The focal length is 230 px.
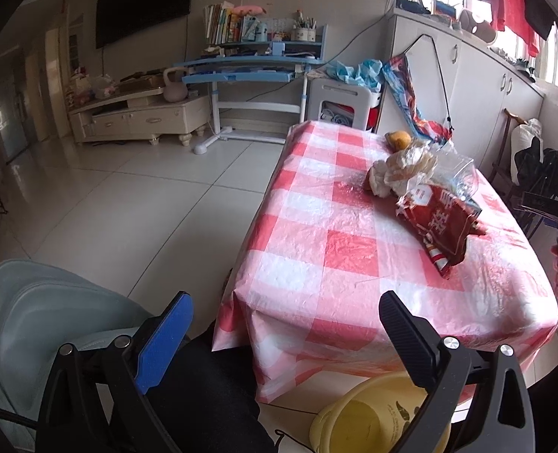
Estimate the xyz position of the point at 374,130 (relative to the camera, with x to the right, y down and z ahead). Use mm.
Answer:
(547, -555, 1171)

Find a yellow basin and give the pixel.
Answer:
[368,428]

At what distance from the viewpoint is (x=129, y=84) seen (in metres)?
1.272

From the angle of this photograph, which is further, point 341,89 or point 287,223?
point 341,89

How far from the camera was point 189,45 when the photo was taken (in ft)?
4.001

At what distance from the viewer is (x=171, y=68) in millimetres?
1056

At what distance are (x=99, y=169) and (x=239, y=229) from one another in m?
1.265

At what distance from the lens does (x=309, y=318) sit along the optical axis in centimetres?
17.5

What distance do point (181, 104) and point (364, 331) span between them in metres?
1.484

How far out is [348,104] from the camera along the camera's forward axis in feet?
3.497

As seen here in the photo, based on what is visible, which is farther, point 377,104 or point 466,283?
point 377,104

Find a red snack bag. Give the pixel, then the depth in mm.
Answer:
(449, 225), 224 mm

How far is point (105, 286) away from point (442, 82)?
5.929 ft

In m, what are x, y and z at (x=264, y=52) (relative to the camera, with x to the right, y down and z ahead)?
(-0.099, -1.086, 1.145)

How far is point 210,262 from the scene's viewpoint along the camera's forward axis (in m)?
0.733

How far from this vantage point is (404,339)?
77 millimetres

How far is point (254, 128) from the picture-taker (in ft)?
5.107

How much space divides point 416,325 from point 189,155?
4.785ft

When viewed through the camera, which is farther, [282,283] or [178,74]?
[178,74]
